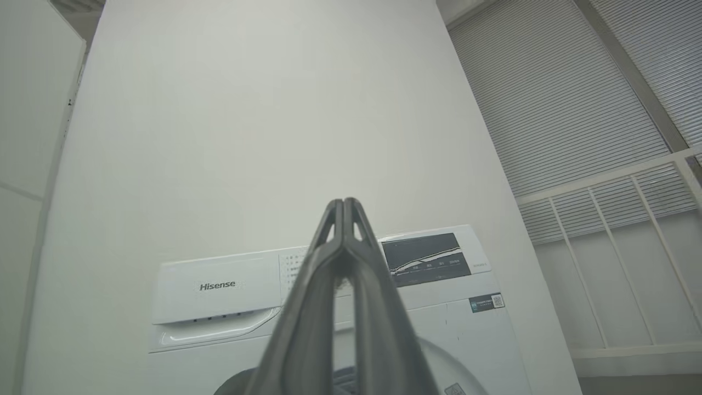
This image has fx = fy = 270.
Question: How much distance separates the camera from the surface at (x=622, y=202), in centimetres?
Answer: 132.1 cm

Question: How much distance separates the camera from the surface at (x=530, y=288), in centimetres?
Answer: 114.8 cm

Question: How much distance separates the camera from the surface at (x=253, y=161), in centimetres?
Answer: 108.3 cm

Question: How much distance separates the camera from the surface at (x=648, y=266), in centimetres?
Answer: 123.8 cm

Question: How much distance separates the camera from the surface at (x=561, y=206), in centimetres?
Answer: 149.4 cm

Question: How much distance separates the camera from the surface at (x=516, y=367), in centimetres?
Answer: 46.0 cm

